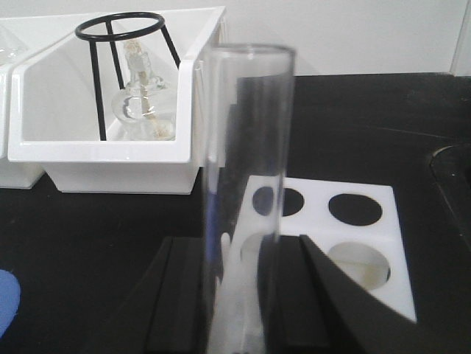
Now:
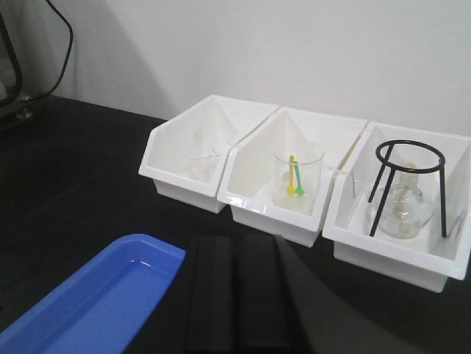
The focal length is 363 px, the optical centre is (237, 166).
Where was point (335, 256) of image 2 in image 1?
[60, 189]
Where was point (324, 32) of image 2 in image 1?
out of view
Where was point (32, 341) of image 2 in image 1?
out of view
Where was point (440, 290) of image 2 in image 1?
[190, 190]
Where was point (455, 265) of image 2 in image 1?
[177, 145]
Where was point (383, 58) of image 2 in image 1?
out of view
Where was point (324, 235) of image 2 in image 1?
[10, 159]
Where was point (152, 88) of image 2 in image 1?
out of view
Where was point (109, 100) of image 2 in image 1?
out of view
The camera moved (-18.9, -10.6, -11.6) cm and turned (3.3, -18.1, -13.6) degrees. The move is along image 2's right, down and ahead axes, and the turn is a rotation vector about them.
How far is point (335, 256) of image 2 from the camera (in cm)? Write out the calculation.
Same point in image 1: (60, 189)
Lens distortion: small
Corrected for the turn = (60, 189) rotated by (-3.3, 18.1, 13.6) degrees = (183, 181)
Disparity in x = 183 − 335 = -152 px
Pixels from centre = 183 − 237 = -54 px
Depth = (focal length × move right − pixels from centre × move ahead) / disparity = (363 × (-18.9) − (-54) × (-11.6)) / (-152) = (-6860.7 − 626.4) / (-152) = -7487.1 / (-152) = 49.3 cm
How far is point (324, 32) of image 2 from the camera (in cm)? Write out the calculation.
Same point in image 1: out of view, so can't triangulate
Depth ≈ 63.8 cm
